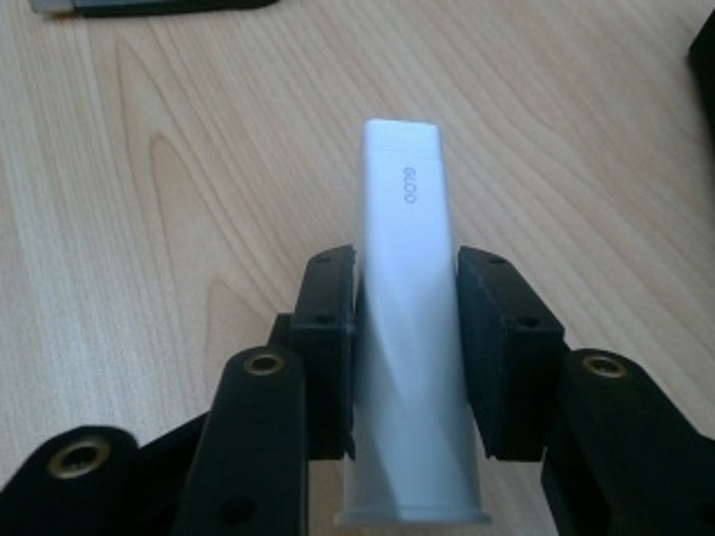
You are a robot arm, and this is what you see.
distance between the spot at (101, 412) and the slim white stick at pixel (410, 336) (inches): 3
the spot at (59, 291)–the spot at (338, 360) distance (inches): 4
distance camera to the spot at (338, 360) (inches): 3
sensor-to-spot at (30, 144) distance (inches): 6
the slim white stick at pixel (410, 336) vs the spot at (59, 291) farther: spot at (59, 291)
